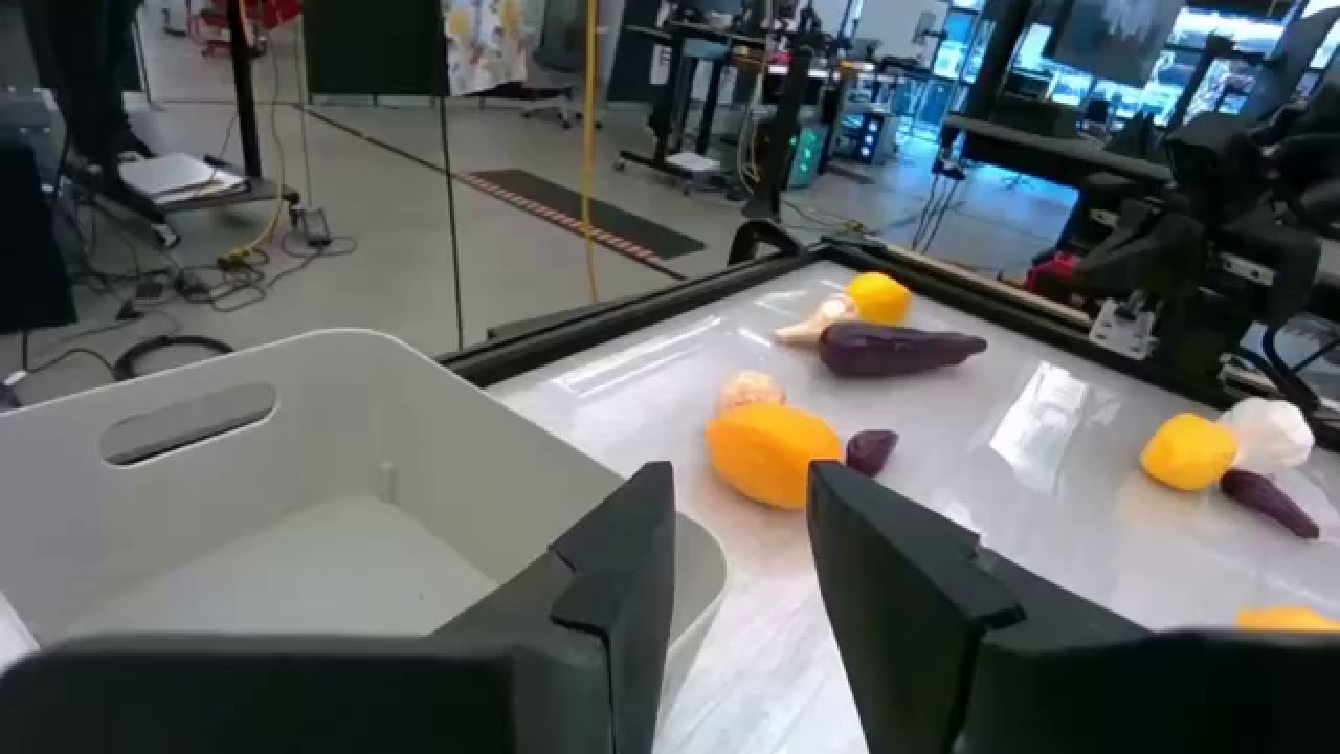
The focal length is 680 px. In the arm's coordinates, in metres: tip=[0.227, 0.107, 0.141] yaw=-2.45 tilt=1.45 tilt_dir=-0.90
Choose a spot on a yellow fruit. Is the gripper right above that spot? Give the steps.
Yellow fruit: pixel (765, 438)
Where the gripper would land: below the picture
Error right in the picture ≈ 0.055 m
Error up in the picture ≈ 0.209 m
Picture right, in the arm's axes = (cos(yaw), sin(yaw)) = (cos(-2.45), sin(-2.45)) = (-0.770, -0.638)
Picture up, in the arm's axes = (-sin(yaw), cos(yaw)) = (0.638, -0.770)
Move = error right × picture right + error up × picture up = 0.055 × (-0.770, -0.638) + 0.209 × (0.638, -0.770) = (0.091, -0.196) m
New position = tip + move = (0.227, 0.107) + (0.091, -0.196) = (0.318, -0.089) m
Distance to move = √(0.091² + (-0.196)²) = 0.216 m
Lined up (within 0.02 m)? 0.216 ≥ 0.02, so no
